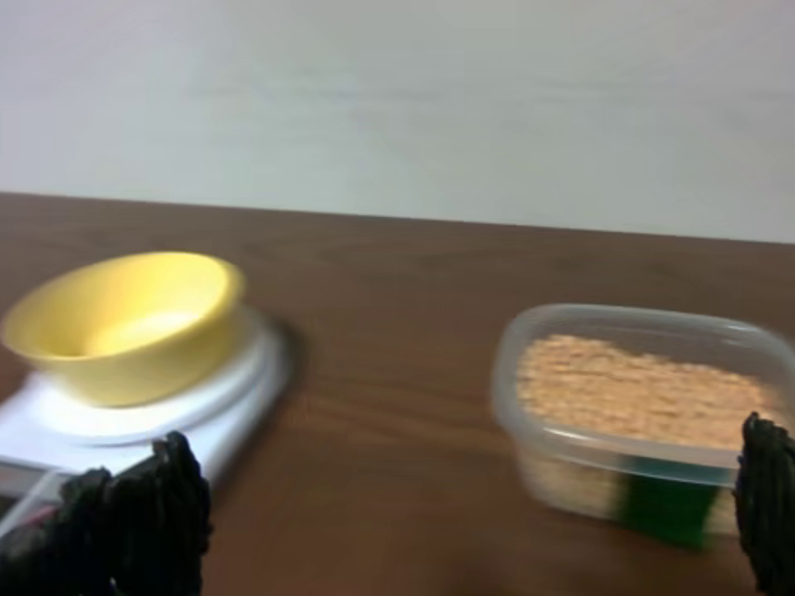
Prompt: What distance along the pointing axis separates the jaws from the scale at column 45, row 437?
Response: 17.1cm or so.

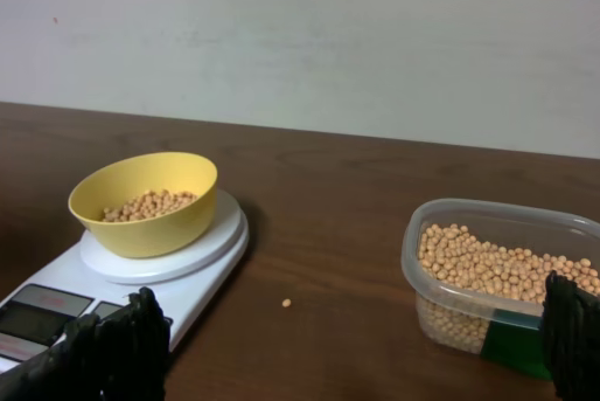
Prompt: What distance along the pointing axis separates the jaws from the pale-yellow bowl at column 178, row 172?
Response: 27.3cm or so.

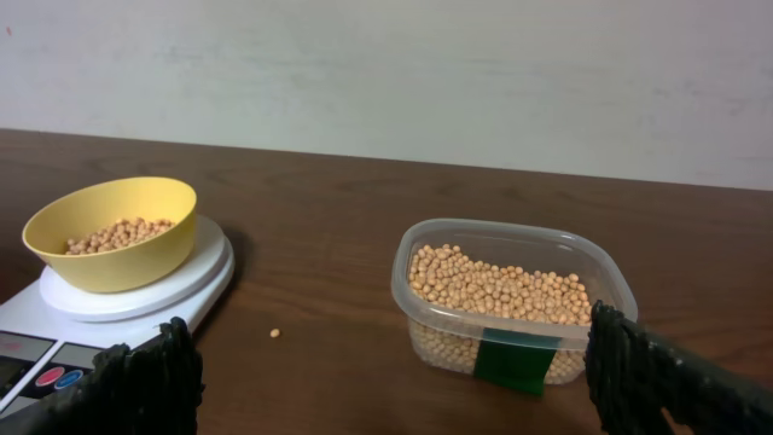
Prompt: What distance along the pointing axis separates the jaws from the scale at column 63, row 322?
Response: 15.7cm or so.

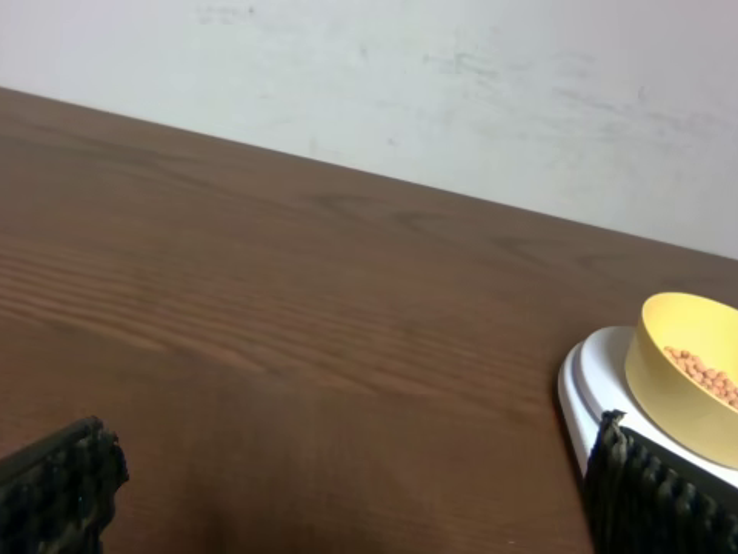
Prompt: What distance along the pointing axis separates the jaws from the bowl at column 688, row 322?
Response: 22.1cm or so.

